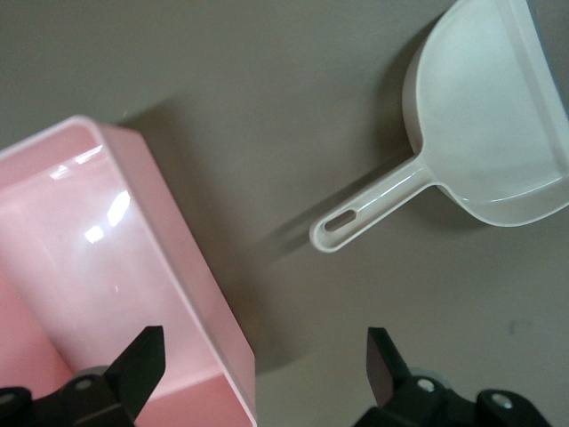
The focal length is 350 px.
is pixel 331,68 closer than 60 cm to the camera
Yes.
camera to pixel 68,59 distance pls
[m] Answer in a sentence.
The depth of pixel 68,59 is 0.335 m.
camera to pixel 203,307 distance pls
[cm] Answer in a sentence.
Pixel 203,307 has a depth from the camera of 31.8 cm.
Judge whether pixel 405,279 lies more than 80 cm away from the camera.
No.
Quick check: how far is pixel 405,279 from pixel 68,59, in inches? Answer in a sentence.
The distance of pixel 405,279 from pixel 68,59 is about 16.7 in.
